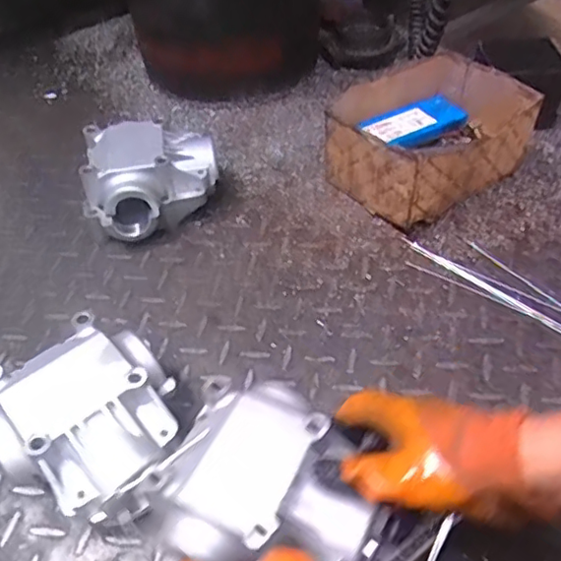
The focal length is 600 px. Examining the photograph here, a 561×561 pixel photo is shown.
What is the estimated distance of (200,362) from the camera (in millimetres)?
563

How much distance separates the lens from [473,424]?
14.11 inches

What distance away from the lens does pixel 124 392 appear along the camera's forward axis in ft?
1.452

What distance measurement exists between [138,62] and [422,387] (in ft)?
2.353

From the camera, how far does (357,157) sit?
647 millimetres

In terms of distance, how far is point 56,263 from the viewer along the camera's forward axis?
662mm

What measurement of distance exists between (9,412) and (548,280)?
0.508m

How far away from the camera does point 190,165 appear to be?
662mm

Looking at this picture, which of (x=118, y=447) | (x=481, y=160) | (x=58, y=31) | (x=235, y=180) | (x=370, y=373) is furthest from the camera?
(x=58, y=31)

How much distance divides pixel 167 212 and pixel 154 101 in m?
0.289

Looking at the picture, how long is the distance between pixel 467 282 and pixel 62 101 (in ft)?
2.162

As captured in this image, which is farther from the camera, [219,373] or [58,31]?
[58,31]

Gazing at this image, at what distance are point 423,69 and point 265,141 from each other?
0.718 feet

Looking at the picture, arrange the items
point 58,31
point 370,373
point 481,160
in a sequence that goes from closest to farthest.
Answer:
point 370,373
point 481,160
point 58,31

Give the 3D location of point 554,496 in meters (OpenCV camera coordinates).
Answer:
(0.154, 0.121, 0.335)

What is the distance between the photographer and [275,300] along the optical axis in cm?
61.0

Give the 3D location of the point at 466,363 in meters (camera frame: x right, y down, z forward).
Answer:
(0.168, 0.075, 0.540)

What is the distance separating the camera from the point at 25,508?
0.469 metres

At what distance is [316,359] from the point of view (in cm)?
55.5

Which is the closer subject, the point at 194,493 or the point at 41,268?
the point at 194,493

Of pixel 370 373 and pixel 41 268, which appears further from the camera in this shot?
pixel 41 268

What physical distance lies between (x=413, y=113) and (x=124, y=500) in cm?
54.7

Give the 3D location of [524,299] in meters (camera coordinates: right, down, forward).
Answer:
(0.240, 0.019, 0.586)
